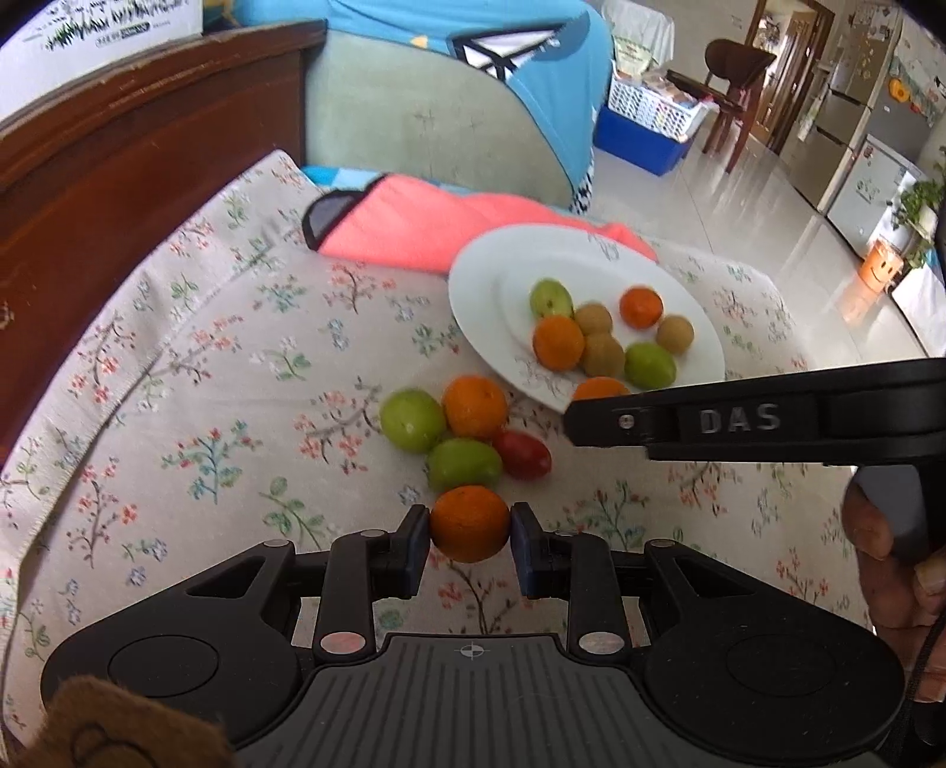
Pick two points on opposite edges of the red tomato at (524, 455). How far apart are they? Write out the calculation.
Physical size ≈ 2.8 cm
Opposite edges: (512, 429), (535, 479)
Size in pixels = √((535 - 512)² + (479 - 429)²) = 55 px
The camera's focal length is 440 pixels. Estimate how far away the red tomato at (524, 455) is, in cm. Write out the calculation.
Depth = focal length · physical size / size in pixels = 440 · 2.8 / 55 = 22.4 cm
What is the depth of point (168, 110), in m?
0.203
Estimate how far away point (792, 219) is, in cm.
178.0
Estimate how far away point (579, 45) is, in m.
0.303
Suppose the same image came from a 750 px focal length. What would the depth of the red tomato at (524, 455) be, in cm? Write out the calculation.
Depth = focal length · physical size / size in pixels = 750 · 2.8 / 55 = 38.2 cm
